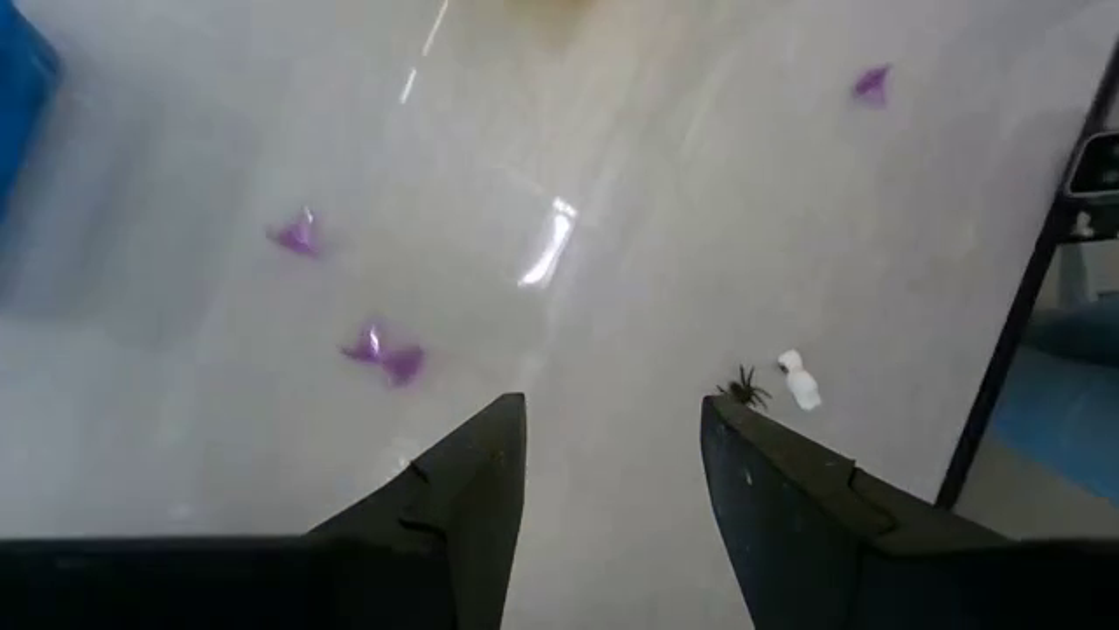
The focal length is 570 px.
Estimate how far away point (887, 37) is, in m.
0.328
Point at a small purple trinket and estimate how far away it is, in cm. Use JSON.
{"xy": [298, 237], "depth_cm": 27.2}
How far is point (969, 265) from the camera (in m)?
0.355
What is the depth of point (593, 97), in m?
0.295
